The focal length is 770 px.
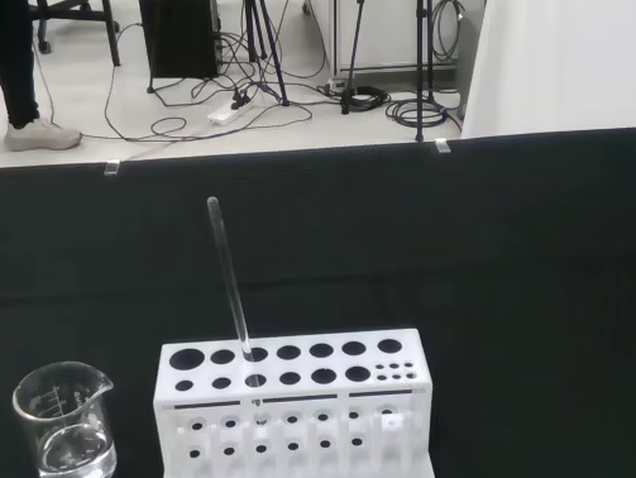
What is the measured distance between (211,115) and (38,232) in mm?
2026

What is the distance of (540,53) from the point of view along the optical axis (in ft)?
5.449

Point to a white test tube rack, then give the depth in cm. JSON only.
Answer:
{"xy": [295, 417], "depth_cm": 64.8}

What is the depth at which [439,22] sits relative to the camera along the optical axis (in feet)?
9.812

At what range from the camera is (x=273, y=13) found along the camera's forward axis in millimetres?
3983

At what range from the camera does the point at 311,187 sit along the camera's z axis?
42.74 inches

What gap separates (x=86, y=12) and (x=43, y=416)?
3.428 m

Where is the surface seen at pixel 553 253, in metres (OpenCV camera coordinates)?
(0.284, 0.018, 0.936)

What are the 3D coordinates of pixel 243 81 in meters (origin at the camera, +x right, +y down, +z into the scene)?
(-0.315, -0.666, 3.275)

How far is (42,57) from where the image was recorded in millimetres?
3552

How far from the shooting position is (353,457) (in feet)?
2.153

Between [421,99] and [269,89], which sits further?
[269,89]

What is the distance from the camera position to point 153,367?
2.576ft

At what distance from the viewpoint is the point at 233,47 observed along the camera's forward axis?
3.541m

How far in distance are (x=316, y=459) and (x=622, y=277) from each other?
447 mm

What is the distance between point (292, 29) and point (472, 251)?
3099mm

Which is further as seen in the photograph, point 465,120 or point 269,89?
point 269,89

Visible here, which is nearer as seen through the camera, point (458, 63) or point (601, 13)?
point (601, 13)
